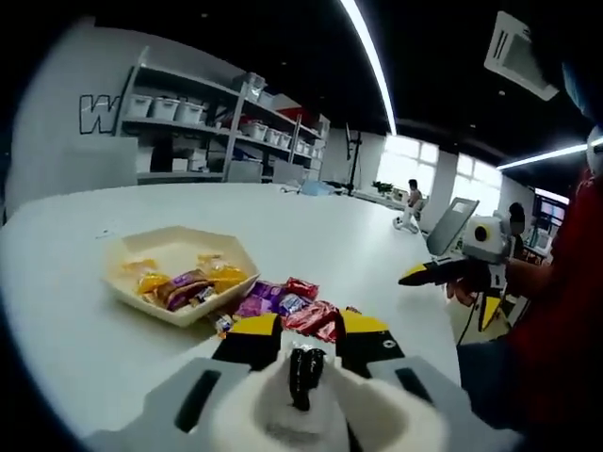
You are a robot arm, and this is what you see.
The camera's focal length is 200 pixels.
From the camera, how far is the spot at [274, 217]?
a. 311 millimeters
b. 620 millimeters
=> b.
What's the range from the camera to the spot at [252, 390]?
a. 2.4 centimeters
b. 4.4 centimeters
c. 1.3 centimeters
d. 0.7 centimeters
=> b.
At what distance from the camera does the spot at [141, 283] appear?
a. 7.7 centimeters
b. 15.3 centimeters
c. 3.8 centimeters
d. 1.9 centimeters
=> b.
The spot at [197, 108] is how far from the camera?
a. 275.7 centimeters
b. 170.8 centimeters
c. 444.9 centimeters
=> b.
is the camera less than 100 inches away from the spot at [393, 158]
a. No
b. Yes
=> a.
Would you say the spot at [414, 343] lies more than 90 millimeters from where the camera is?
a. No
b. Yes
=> b.
